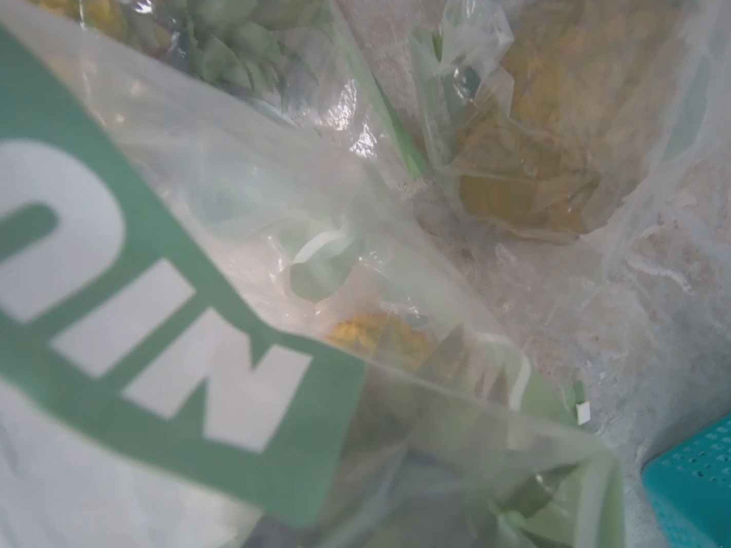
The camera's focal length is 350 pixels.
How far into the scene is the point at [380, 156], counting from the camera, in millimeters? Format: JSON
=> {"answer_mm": 284}
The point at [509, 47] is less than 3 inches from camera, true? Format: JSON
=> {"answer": false}
